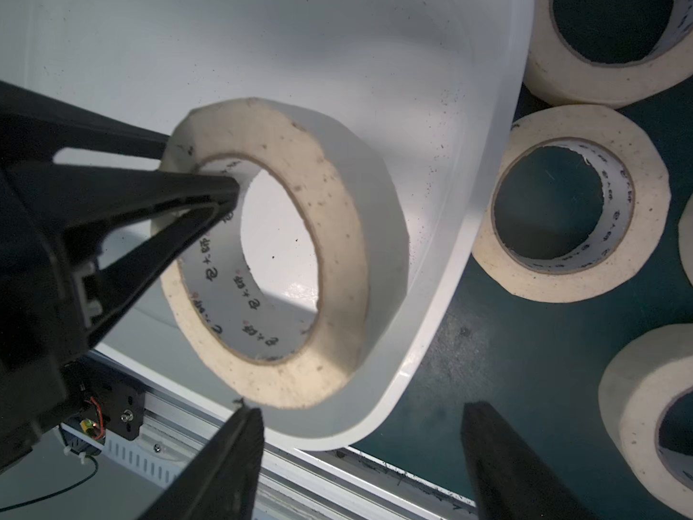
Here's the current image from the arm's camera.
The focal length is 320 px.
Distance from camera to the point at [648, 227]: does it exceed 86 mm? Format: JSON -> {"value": true}
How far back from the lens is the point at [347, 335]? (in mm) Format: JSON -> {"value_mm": 119}
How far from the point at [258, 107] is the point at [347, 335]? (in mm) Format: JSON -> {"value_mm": 83}
